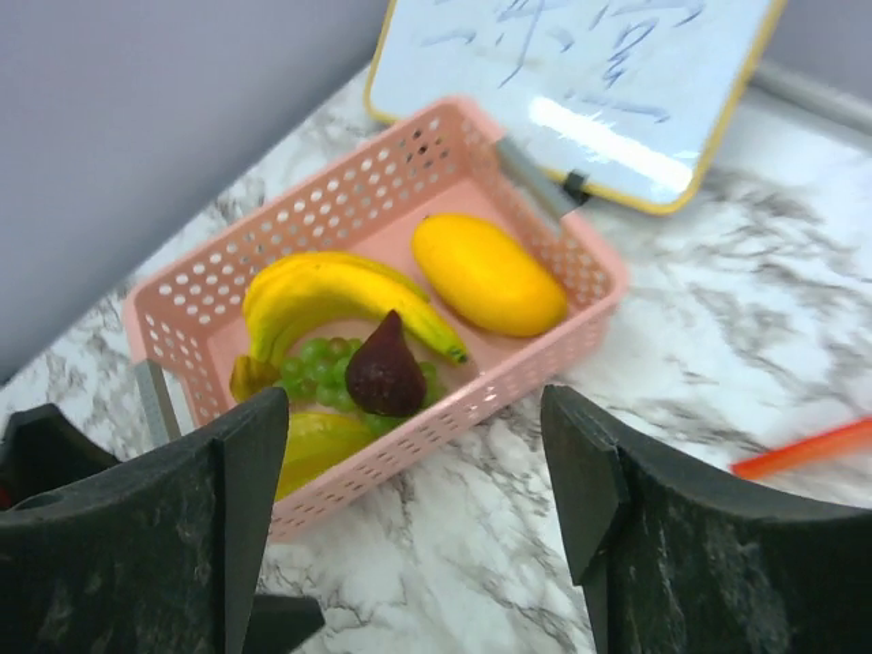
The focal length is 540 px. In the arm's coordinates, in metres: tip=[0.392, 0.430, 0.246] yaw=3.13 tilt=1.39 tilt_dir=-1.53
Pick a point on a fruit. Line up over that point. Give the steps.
Fruit: pixel (477, 266)
Going straight down, the gripper lands at: (509, 521)
Gap right in the image ≈ -0.002 m
Gap up in the image ≈ 0.151 m
Image right, in the arm's axes = (cos(yaw), sin(yaw)) = (cos(3.13), sin(3.13)) = (-1.000, 0.012)
Image up, in the arm's axes = (-sin(yaw), cos(yaw)) = (-0.012, -1.000)
Move = gap right · image right + gap up · image up = -0.002 · (-1.000, 0.012) + 0.151 · (-0.012, -1.000) = (0.000, -0.151) m
Goal = tip + move = (0.392, 0.430) + (0.000, -0.151) = (0.392, 0.279) m
Length of the move = √(0.000² + (-0.151)²) = 0.151 m
Already lined up (within 0.02 m)? 0.151 ≥ 0.02, so no
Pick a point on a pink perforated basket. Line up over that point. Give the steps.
Pink perforated basket: pixel (446, 160)
Going straight down, the gripper lands at: (509, 521)
Gap right in the image ≈ -0.025 m
Gap up in the image ≈ 0.270 m
Image right, in the arm's axes = (cos(yaw), sin(yaw)) = (cos(3.13), sin(3.13)) = (-1.000, 0.012)
Image up, in the arm's axes = (-sin(yaw), cos(yaw)) = (-0.012, -1.000)
Move = gap right · image right + gap up · image up = -0.025 · (-1.000, 0.012) + 0.270 · (-0.012, -1.000) = (0.022, -0.270) m
Goal = tip + move = (0.392, 0.430) + (0.022, -0.270) = (0.414, 0.160) m
Length of the move = √(0.022² + (-0.270)²) = 0.271 m
Already lined up (within 0.02 m)? 0.271 ≥ 0.02, so no
